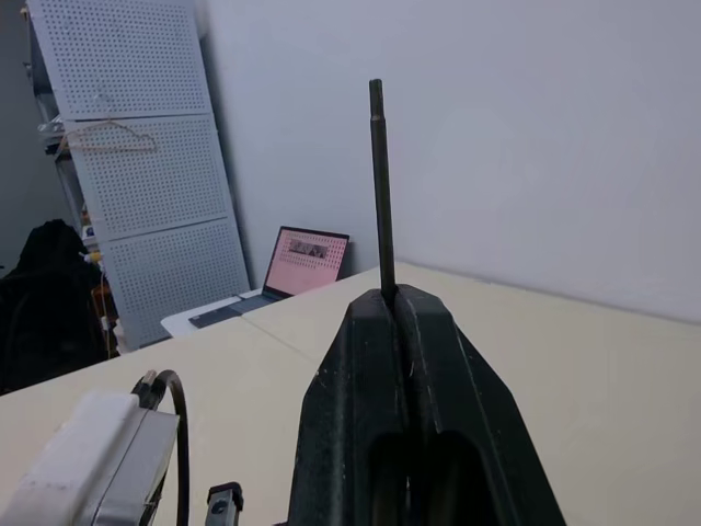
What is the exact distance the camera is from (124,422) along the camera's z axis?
13.1cm

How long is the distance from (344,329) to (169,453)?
9.5 cm

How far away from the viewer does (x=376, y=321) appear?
0.076m

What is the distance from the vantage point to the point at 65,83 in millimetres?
1128

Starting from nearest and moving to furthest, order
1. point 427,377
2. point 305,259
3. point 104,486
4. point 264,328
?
point 427,377 → point 104,486 → point 264,328 → point 305,259

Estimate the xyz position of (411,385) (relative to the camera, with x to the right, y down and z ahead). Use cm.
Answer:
(1.1, 1.9, 6.8)

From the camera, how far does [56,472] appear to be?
0.364 ft

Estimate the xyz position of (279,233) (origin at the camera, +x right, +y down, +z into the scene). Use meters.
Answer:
(-0.177, -0.088, 1.215)

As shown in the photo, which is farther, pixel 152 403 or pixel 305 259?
pixel 305 259

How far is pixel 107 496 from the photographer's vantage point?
4.40 inches

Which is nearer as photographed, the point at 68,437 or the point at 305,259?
the point at 68,437

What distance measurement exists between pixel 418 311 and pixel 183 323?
1107mm

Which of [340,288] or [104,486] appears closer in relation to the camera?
[104,486]

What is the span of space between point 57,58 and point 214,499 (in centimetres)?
131.9

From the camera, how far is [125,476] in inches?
4.69

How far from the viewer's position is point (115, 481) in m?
0.116

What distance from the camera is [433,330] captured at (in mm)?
73

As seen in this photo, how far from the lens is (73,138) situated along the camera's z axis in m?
1.159

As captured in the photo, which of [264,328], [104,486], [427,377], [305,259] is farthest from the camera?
[305,259]

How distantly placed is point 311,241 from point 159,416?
0.974 m

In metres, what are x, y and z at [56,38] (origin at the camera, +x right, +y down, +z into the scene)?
(-0.741, -0.588, 1.102)

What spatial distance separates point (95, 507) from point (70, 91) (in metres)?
1.335

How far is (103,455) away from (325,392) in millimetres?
89
